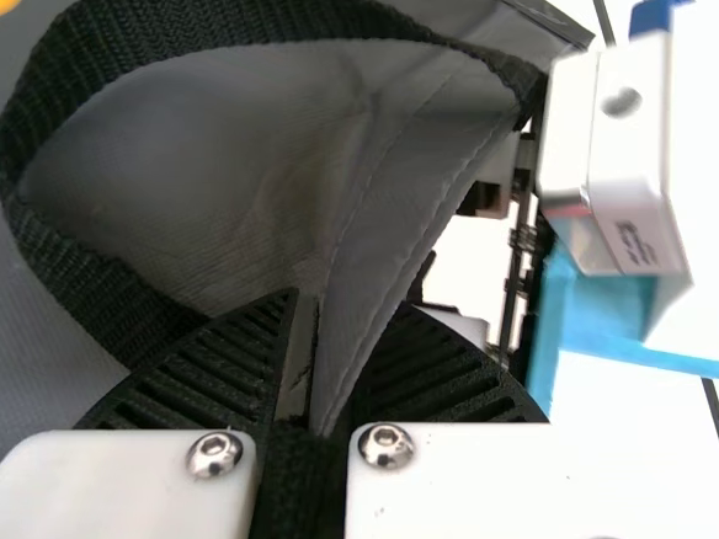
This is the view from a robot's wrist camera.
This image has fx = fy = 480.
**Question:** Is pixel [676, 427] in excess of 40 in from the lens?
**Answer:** no

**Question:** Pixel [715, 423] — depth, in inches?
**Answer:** 17.5 in, roughly.

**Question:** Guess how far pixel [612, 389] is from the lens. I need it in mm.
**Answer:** 410 mm, roughly.

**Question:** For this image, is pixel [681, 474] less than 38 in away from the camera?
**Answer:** yes

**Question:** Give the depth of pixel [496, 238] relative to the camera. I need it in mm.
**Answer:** It's about 392 mm away.

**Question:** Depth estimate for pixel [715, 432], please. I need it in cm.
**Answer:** Close to 44.4 cm.

